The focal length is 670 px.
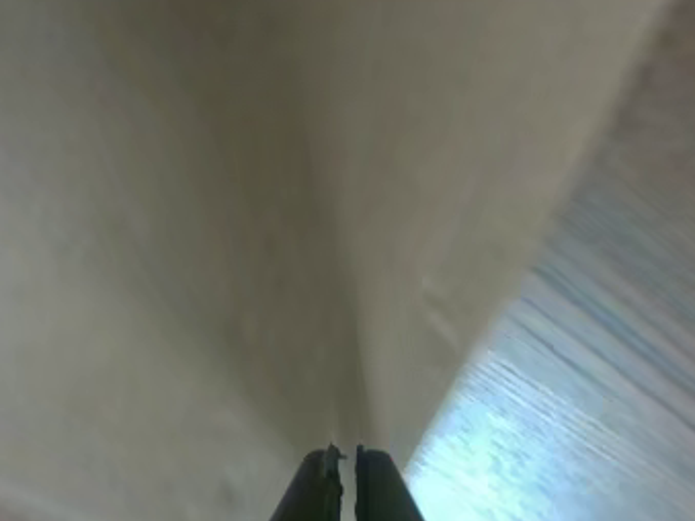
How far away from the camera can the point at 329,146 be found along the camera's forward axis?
21.0 centimetres

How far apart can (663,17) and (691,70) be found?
0.76 inches

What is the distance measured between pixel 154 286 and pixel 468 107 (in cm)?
12.1

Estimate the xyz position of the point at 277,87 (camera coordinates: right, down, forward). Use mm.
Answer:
(-21, -53, 202)

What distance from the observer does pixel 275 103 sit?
8.05 inches

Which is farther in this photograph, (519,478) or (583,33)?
(519,478)

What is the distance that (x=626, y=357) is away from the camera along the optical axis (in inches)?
9.48

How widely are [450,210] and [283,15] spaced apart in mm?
81

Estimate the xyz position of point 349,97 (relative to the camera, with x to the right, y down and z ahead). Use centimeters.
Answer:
(0.1, -5.0, 20.3)

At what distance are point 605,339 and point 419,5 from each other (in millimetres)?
133

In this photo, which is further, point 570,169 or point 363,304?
point 363,304

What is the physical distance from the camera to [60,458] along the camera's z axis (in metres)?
0.264

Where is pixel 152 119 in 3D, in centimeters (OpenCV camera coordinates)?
(-6.1, -4.4, 20.7)

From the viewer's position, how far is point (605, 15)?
0.193 m

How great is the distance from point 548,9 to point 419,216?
0.074m

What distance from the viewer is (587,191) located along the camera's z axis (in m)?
0.216

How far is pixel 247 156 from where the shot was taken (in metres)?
0.212

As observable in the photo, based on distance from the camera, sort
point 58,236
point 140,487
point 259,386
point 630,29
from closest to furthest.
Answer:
point 630,29 < point 58,236 < point 259,386 < point 140,487

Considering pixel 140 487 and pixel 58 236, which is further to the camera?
pixel 140 487

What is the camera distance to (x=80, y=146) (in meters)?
0.211

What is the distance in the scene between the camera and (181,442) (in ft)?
0.853

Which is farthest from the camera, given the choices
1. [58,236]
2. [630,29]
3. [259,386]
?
[259,386]

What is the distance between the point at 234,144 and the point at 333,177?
33mm
